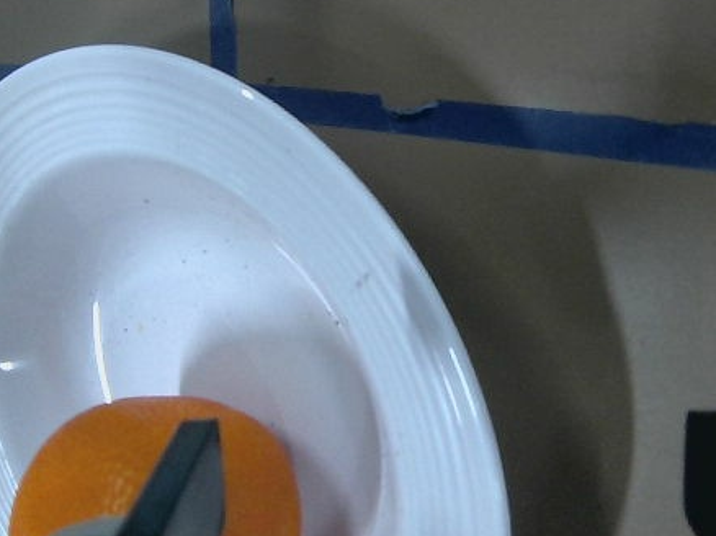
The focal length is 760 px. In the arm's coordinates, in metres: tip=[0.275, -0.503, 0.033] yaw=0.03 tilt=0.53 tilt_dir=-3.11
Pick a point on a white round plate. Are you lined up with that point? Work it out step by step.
White round plate: pixel (144, 232)
Spot straight below the gripper: (455, 425)
Gap right in the image: about -0.118 m
Gap up in the image: about 0.028 m
Image right, in the arm's axes = (cos(yaw), sin(yaw)) = (cos(0.03), sin(0.03)) = (1.000, 0.030)
Image up, in the arm's axes = (-sin(yaw), cos(yaw)) = (-0.030, 1.000)
Move = gap right * image right + gap up * image up = -0.118 * (1.000, 0.030) + 0.028 * (-0.030, 1.000) = (-0.119, 0.024) m
Goal = tip + move = (0.275, -0.503) + (-0.119, 0.024) = (0.156, -0.479) m
Distance to move = sqrt((-0.119)^2 + 0.024^2) = 0.121 m
Lined up (within 0.02 m)? 0.121 >= 0.02, so no
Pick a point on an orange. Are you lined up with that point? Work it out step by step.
Orange: pixel (89, 473)
Spot straight below the gripper: (455, 425)
Gap right in the image: about -0.094 m
Gap up in the image: about -0.024 m
Image right, in the arm's axes = (cos(yaw), sin(yaw)) = (cos(0.03), sin(0.03)) = (1.000, 0.030)
Image up, in the arm's axes = (-sin(yaw), cos(yaw)) = (-0.030, 1.000)
Move = gap right * image right + gap up * image up = -0.094 * (1.000, 0.030) + (-0.024) * (-0.030, 1.000) = (-0.093, -0.027) m
Goal = tip + move = (0.275, -0.503) + (-0.093, -0.027) = (0.182, -0.530) m
Distance to move = sqrt((-0.093)^2 + (-0.027)^2) = 0.097 m
Lined up (within 0.02 m)? 0.097 >= 0.02, so no
